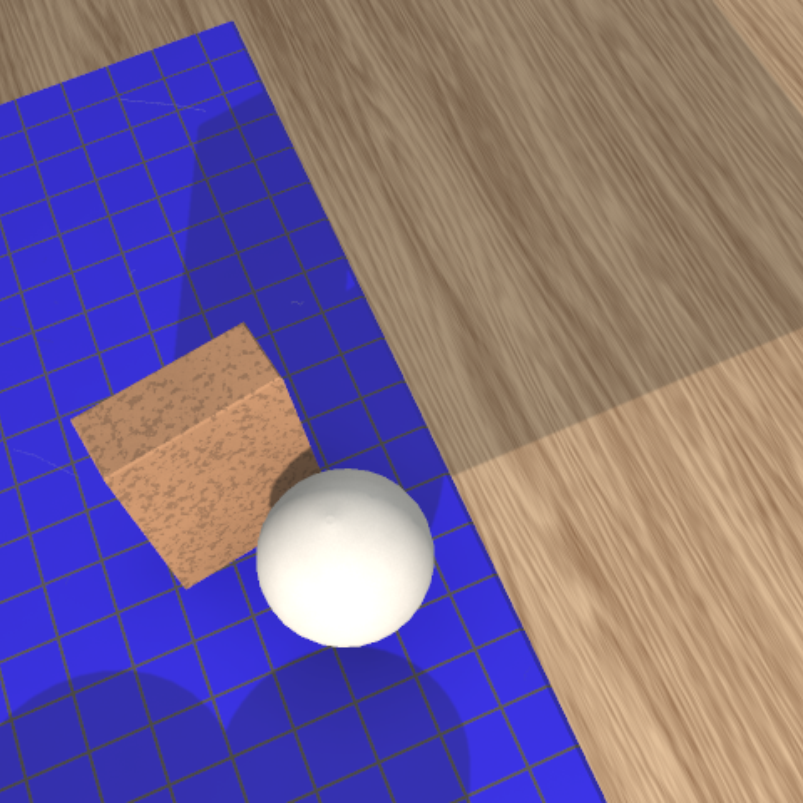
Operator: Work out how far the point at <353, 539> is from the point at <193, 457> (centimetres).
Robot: 6.3 cm
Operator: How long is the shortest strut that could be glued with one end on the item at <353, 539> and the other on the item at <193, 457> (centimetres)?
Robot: 0.7 cm
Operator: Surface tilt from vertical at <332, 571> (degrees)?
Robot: 57 deg
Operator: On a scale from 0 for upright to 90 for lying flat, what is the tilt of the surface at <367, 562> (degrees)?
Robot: 54 deg
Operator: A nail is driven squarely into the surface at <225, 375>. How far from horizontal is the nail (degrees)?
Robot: 90 deg
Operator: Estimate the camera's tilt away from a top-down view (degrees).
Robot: 31 deg
